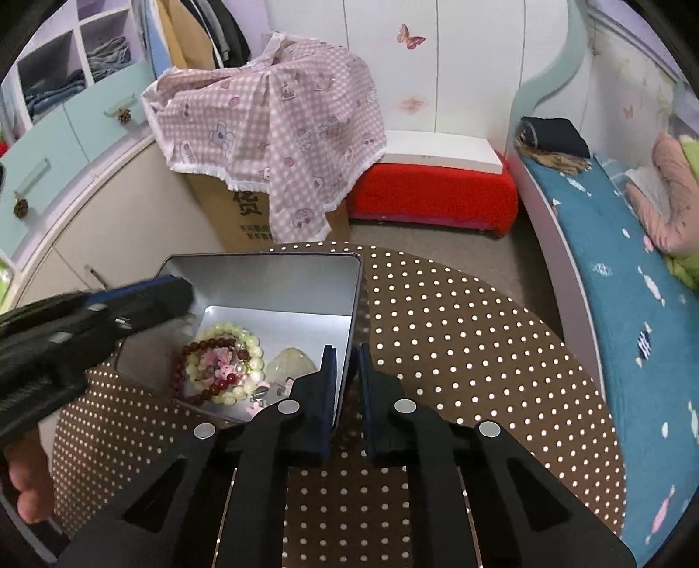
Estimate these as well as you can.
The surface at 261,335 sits 19.6 cm from the camera.
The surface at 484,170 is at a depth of 93.3 cm.
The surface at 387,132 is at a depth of 114.4 cm.
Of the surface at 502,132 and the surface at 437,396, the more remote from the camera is the surface at 502,132.
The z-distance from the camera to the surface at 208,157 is 63.7 cm.
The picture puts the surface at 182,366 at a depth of 17.8 cm.
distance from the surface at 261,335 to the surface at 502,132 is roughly 144.1 cm
